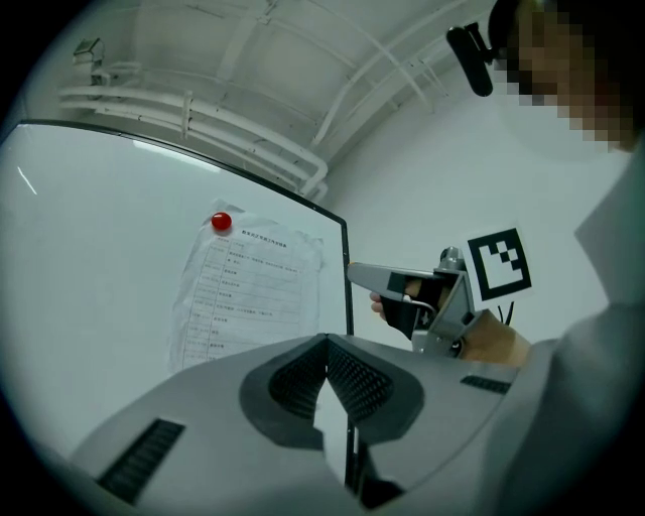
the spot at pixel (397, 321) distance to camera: 0.185 m
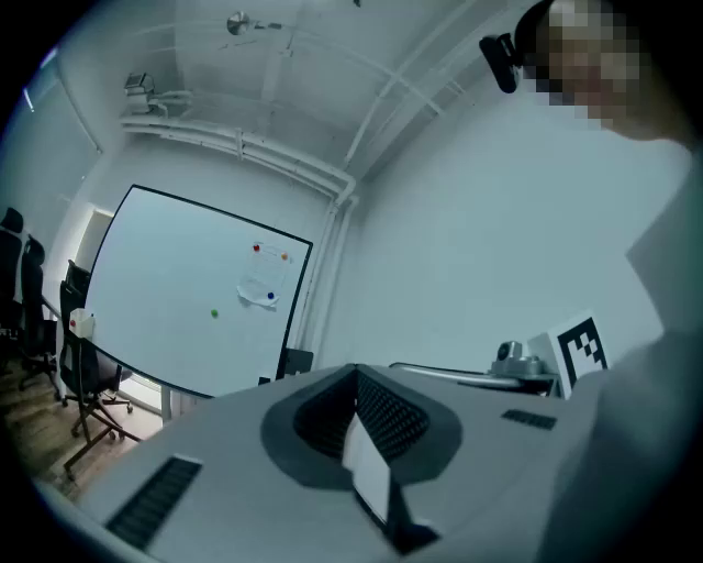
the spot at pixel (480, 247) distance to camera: 0.738 m
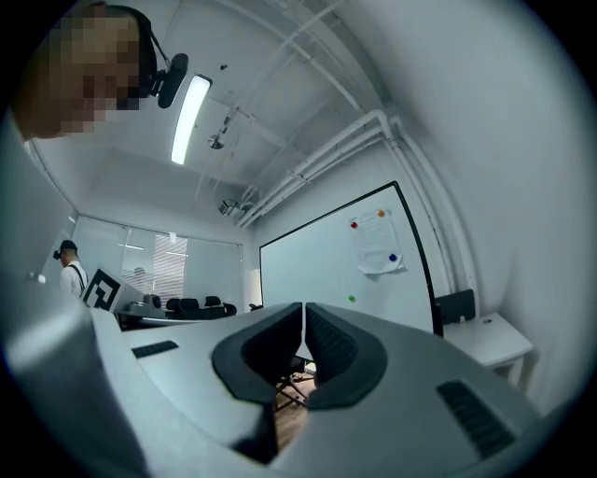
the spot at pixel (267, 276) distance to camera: 1.163 m
